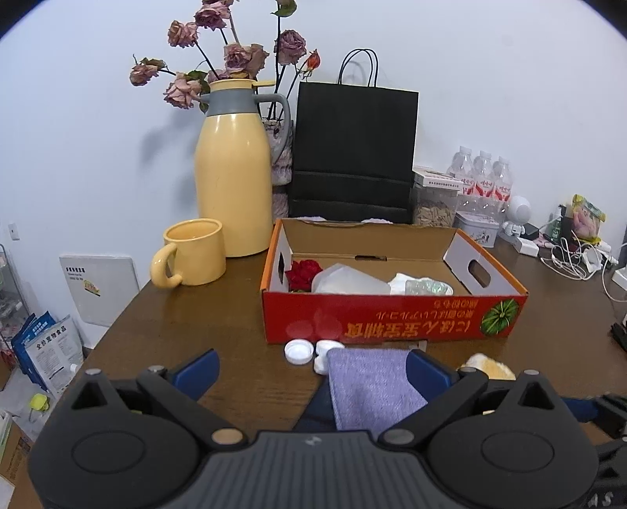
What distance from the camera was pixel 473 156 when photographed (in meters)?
0.63

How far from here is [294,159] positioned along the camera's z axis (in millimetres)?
574

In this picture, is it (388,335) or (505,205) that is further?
(505,205)

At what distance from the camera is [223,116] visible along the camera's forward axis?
0.40 m

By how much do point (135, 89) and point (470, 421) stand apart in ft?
3.04

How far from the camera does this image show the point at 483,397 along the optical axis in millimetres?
80

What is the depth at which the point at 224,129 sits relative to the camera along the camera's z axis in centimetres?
40.1

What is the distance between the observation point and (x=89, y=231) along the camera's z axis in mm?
783

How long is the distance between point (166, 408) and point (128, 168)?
87.2 cm

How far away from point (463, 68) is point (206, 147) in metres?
0.64

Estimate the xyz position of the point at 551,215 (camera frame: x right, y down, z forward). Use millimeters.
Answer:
(745, -212, 671)

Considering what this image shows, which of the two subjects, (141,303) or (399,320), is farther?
(141,303)

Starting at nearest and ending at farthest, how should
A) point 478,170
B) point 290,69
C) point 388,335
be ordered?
point 388,335
point 290,69
point 478,170

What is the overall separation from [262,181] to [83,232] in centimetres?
80.1

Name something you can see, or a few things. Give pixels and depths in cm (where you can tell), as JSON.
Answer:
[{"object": "table", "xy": [219, 325], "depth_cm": 34.3}, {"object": "clear vase", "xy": [348, 280]}]

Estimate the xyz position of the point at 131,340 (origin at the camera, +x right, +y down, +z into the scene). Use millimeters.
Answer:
(-225, 71, 303)

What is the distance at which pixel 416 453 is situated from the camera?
53 millimetres

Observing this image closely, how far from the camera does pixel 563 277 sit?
0.50 metres
